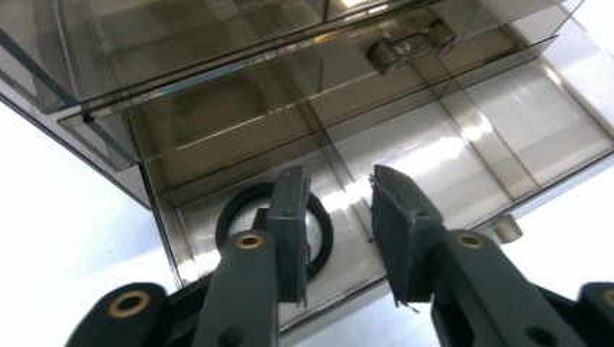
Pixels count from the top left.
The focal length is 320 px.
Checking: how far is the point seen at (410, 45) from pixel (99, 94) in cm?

They're about 10.3 centimetres apart.

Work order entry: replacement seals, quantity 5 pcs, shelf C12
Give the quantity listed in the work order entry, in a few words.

5 pcs

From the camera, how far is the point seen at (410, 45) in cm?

Roughly 11.7 centimetres.

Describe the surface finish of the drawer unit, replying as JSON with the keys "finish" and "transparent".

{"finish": "smooth and glossy", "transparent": true}

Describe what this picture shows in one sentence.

A black two-fingered gripper is positioned over an open, see-through drawer with divided compartments, one of which holds a black ring.

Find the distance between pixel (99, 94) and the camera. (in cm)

Approximately 8.1 centimetres.

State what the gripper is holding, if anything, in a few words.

Nothing; its jaws are open.

